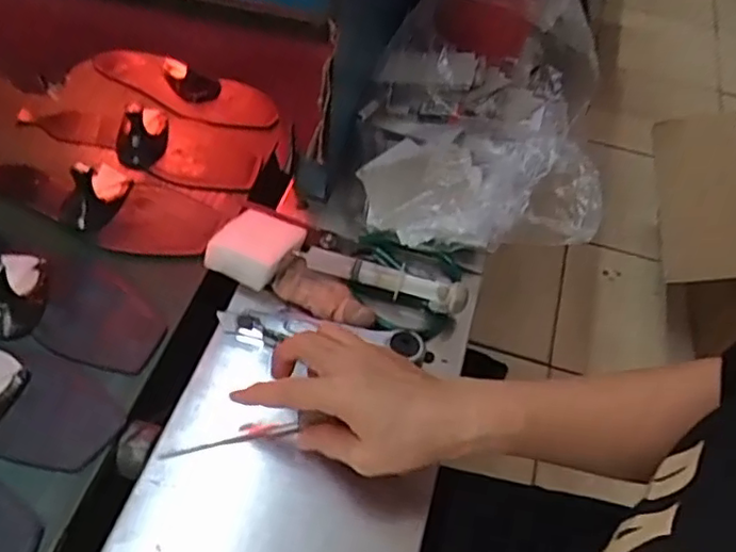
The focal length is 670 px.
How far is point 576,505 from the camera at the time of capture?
1.844 feet

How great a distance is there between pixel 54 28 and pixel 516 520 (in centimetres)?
55.7

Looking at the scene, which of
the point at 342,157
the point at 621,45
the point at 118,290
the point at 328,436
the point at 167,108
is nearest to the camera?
the point at 328,436

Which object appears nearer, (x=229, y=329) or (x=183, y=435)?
(x=183, y=435)

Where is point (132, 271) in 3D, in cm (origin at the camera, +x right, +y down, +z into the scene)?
(-21.1, -0.4, 59.7)

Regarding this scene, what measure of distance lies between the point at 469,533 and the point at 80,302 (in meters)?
0.374

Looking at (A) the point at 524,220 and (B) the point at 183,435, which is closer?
(B) the point at 183,435

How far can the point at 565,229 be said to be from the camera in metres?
0.631

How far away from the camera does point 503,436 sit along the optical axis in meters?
0.425

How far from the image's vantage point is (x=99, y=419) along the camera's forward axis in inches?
19.54

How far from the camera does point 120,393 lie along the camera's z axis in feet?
1.681

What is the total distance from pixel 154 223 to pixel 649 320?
1494mm

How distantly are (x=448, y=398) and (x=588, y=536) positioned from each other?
20.3cm

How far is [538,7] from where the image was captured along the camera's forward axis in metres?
0.679

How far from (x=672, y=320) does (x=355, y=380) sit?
1269 mm

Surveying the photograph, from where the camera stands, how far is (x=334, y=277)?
1.859ft

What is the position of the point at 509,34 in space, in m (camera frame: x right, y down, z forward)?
(0.149, -0.255, 0.719)

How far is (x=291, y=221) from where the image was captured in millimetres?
608

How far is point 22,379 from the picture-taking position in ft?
1.662

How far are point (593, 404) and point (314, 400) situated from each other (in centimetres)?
18.1

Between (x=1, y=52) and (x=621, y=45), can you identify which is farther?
(x=621, y=45)

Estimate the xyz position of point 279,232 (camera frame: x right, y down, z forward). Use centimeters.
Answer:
(-7.7, -3.7, 58.1)

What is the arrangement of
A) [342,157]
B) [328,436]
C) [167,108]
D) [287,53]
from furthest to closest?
1. [167,108]
2. [342,157]
3. [287,53]
4. [328,436]
